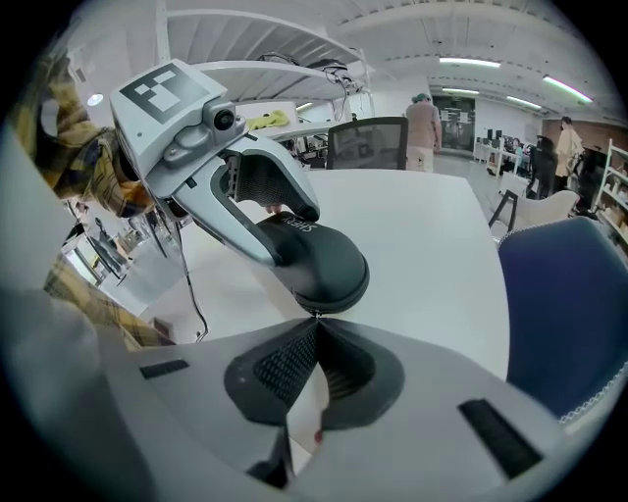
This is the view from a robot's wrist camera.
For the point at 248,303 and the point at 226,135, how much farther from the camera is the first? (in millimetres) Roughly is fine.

63

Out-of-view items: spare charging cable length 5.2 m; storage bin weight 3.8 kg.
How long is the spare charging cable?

5.2 m

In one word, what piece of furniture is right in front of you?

Table

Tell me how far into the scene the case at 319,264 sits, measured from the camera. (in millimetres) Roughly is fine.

103

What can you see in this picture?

A grey gripper with a camera and a square black-and-white marker on top is holding a dark zippered case over a white table in a large room with chairs and people in the background.

